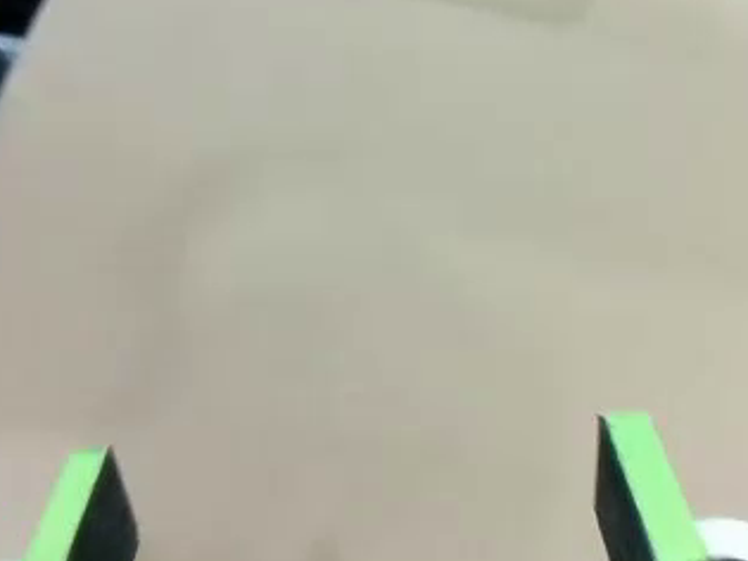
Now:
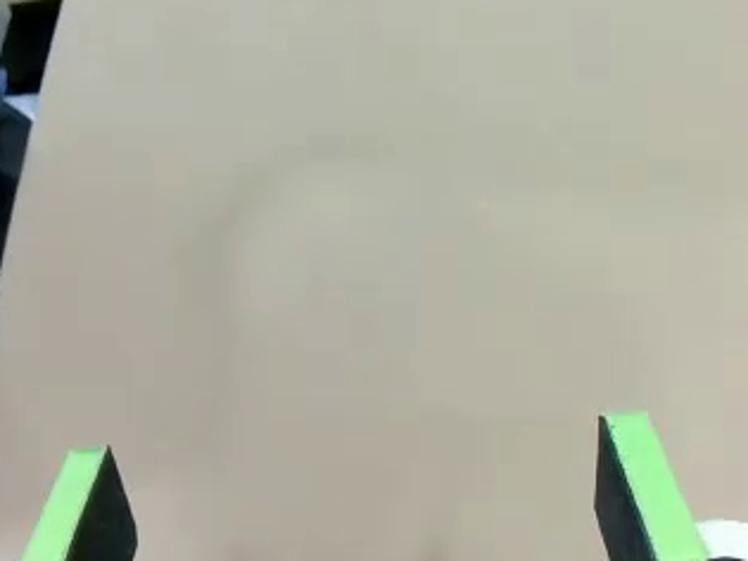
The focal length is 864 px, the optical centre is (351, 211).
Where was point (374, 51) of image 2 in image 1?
[361, 74]
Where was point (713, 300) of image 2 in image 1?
[631, 377]
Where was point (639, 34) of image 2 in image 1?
[613, 115]
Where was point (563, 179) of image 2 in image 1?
[515, 234]
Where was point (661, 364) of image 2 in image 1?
[571, 426]
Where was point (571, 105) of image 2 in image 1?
[535, 167]
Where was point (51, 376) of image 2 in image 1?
out of view
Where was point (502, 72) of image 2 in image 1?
[477, 121]
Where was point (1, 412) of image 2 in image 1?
out of view
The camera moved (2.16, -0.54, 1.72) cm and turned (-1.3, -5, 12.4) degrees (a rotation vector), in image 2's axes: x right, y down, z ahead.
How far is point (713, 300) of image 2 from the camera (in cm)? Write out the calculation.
In image 1: (631, 377)
Lens distortion: too large to triangulate
Estimated depth ≈ 48.2 cm
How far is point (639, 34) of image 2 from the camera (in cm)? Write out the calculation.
In image 1: (613, 115)
Lens distortion: too large to triangulate
Estimated depth ≈ 56.3 cm
